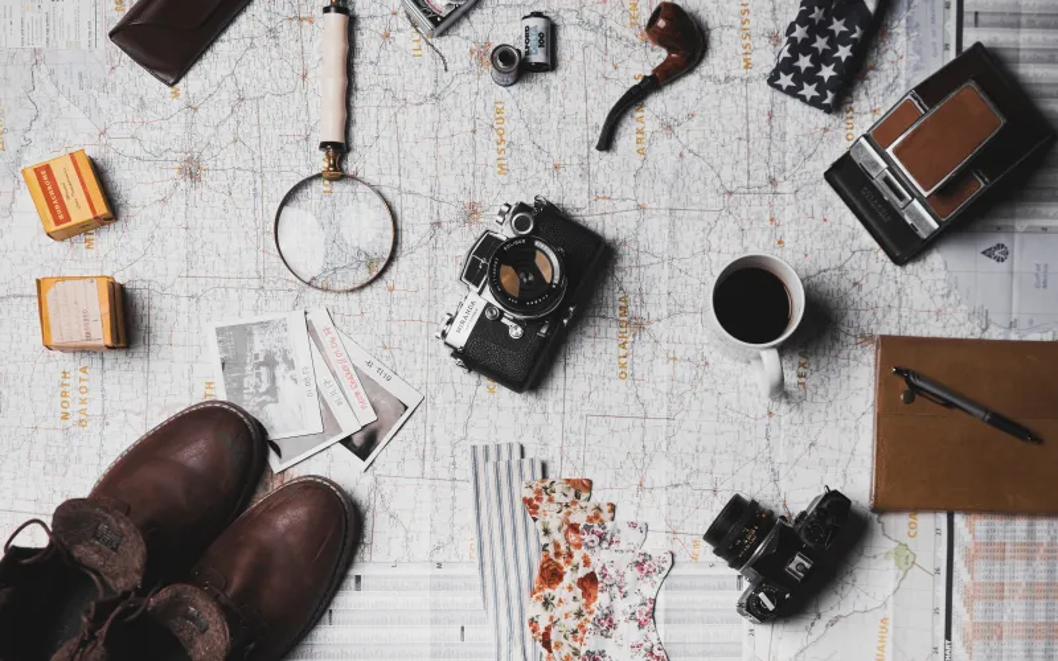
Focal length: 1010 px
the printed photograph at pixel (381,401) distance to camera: 855 millimeters
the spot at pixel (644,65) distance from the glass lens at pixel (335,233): 300 millimeters
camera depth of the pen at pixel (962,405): 805 millimeters
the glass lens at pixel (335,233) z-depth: 860 millimeters
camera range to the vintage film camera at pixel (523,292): 799 millimeters
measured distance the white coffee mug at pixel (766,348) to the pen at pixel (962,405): 173 millimeters
